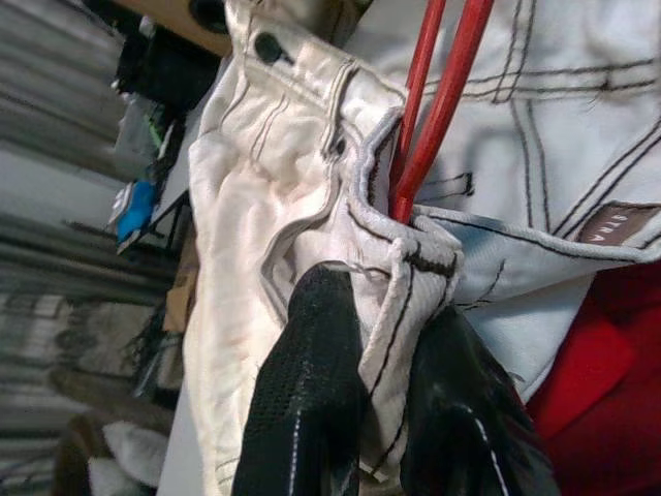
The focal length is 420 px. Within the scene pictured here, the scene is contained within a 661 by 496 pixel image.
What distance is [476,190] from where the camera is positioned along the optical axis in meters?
0.125

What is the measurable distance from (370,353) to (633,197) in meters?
0.089

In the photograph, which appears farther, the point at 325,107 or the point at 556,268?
the point at 325,107

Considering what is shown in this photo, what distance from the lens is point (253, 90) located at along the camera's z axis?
8.82 inches

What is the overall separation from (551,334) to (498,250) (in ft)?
0.102

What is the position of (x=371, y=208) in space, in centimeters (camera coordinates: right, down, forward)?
(0.6, -0.7, 7.4)

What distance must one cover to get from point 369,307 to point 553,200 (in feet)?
0.252

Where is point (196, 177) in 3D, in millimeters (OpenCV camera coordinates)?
(-92, -47, 275)

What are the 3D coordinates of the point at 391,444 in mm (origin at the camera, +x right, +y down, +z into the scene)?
(9, 32, 69)

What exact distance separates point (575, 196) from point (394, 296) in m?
0.081

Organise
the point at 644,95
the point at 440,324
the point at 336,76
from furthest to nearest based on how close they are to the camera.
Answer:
the point at 336,76 > the point at 644,95 > the point at 440,324

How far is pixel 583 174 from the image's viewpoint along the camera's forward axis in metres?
0.118

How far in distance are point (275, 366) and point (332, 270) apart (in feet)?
0.065

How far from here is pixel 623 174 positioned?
0.112 m

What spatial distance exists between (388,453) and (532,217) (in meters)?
0.077

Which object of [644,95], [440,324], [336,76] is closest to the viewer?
[440,324]

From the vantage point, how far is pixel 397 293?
0.206 feet

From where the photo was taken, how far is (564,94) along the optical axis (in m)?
0.129

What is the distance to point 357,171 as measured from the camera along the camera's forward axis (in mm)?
81

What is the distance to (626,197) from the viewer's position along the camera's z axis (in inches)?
4.29

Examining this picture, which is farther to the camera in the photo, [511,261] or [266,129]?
[266,129]

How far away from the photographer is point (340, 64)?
0.581 ft
